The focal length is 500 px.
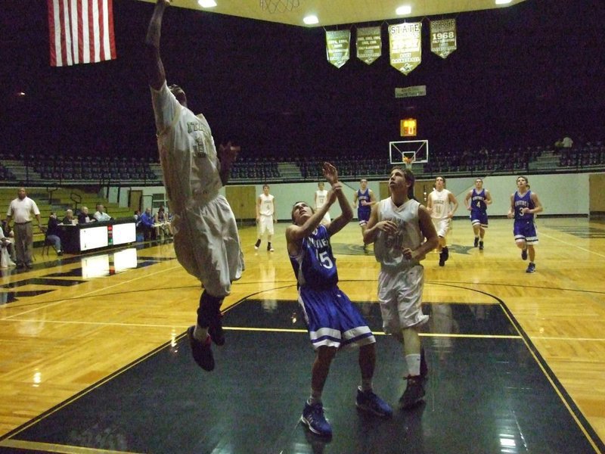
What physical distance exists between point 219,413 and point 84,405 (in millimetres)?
986

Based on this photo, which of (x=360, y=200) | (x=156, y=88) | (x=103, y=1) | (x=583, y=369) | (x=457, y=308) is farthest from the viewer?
(x=360, y=200)

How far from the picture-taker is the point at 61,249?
13320 millimetres

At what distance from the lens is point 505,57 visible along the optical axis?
21.3 metres

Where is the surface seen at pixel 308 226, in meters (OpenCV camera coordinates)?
(0.03, 0.00, 3.03)

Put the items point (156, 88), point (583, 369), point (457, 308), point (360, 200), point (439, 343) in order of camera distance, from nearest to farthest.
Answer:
point (156, 88) < point (583, 369) < point (439, 343) < point (457, 308) < point (360, 200)

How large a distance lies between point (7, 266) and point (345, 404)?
33.2 ft

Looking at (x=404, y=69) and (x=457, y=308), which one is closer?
(x=457, y=308)

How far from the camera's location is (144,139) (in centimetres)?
2375

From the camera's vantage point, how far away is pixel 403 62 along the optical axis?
13039mm

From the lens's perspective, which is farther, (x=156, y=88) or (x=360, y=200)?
(x=360, y=200)

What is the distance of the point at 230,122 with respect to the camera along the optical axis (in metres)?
26.1

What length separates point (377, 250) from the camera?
3.67m

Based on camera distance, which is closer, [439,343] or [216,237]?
[216,237]

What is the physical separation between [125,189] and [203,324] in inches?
752

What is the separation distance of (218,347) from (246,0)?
350 inches

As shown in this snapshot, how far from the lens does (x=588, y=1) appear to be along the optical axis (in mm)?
16672

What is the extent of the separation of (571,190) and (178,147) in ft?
84.4

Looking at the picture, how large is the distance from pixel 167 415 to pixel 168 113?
197 cm

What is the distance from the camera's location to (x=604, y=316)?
5.62 metres

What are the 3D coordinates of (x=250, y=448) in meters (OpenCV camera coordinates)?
(-0.29, 1.25, 2.83)

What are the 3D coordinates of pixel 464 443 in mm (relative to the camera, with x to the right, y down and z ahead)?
(918, 1222, 2830)

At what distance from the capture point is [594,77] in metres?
22.1
